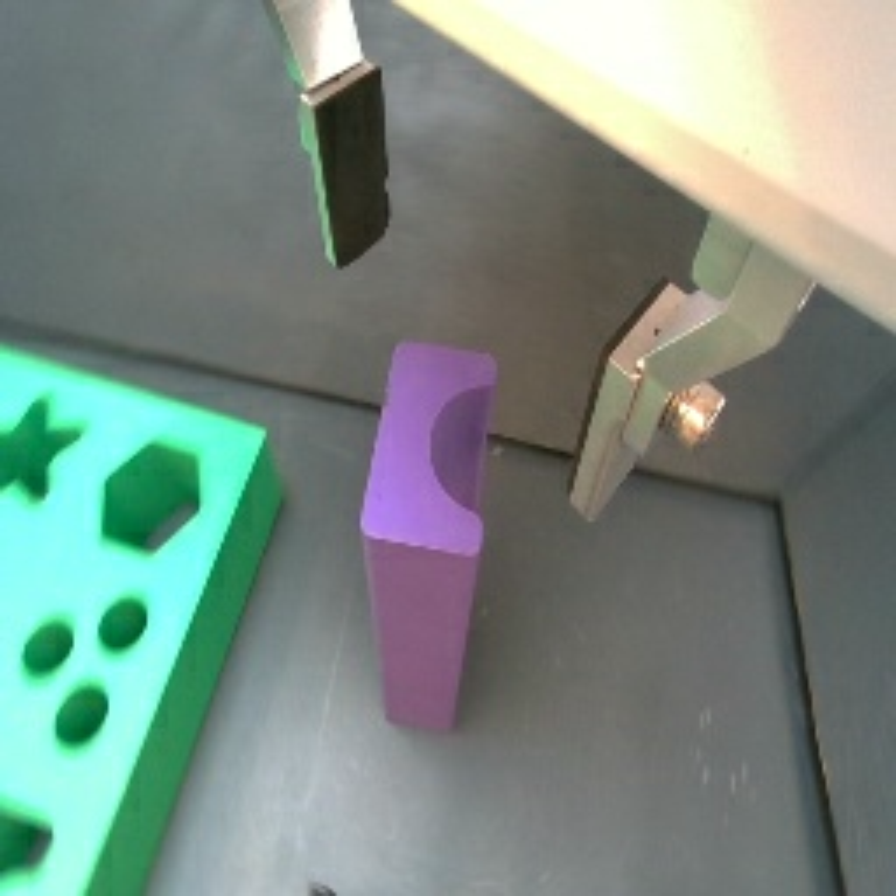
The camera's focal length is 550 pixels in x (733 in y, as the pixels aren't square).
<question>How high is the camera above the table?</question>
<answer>About 289 millimeters.</answer>
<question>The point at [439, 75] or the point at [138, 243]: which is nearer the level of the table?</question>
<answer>The point at [138, 243].</answer>
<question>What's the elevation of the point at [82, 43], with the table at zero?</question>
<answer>About 115 millimeters.</answer>
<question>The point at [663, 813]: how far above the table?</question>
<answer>About 0 millimeters.</answer>
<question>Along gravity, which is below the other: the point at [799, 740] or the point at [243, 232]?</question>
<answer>The point at [799, 740].</answer>
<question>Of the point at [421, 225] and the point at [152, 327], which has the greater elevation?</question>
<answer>The point at [421, 225].</answer>
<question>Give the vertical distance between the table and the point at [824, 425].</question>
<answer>About 38 millimeters.</answer>
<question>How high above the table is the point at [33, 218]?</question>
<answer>About 50 millimeters.</answer>
